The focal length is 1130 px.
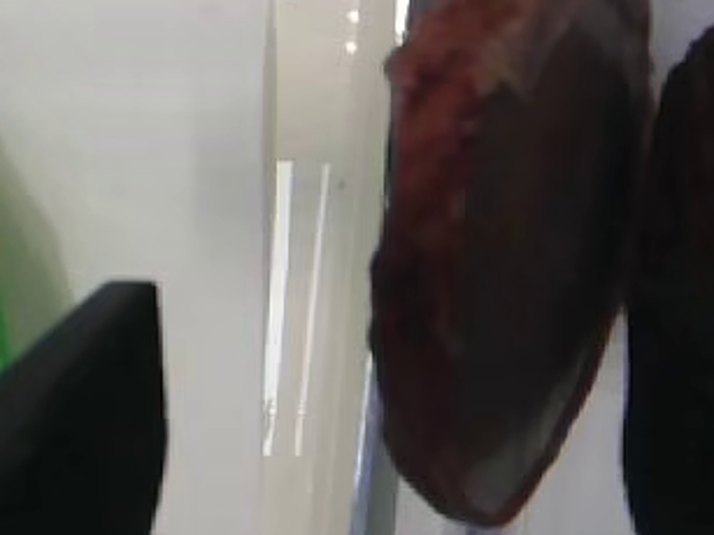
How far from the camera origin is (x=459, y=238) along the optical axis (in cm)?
13.1

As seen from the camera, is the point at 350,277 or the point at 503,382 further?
the point at 350,277

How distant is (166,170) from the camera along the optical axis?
22.2cm

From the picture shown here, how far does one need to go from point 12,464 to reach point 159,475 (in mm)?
39

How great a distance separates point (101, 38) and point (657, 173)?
107 mm

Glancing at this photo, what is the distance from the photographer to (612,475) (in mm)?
241

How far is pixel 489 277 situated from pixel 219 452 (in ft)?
0.377

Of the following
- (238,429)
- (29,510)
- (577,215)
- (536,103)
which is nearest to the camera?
(29,510)

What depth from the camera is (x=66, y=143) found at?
0.221 m

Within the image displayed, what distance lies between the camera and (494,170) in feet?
0.439

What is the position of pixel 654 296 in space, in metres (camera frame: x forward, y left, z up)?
(0.114, -0.030, -0.003)

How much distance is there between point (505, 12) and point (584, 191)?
0.117 ft

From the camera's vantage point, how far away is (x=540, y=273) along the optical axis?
0.152 m

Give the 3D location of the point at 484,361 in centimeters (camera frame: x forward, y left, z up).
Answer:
(14.2, -1.6, -1.1)

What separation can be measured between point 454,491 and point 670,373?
4.8 cm

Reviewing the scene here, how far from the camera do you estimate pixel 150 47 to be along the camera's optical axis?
216 millimetres

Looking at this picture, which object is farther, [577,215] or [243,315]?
[243,315]

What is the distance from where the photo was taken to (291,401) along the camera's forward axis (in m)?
0.235

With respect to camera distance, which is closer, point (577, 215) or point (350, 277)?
point (577, 215)

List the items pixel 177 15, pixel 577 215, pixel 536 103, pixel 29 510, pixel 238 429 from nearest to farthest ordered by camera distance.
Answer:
pixel 29 510 < pixel 536 103 < pixel 577 215 < pixel 177 15 < pixel 238 429

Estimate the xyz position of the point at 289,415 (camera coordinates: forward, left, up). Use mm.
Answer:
(236, 13, -29)

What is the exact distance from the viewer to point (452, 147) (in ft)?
0.424

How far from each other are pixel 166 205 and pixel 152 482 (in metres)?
0.110
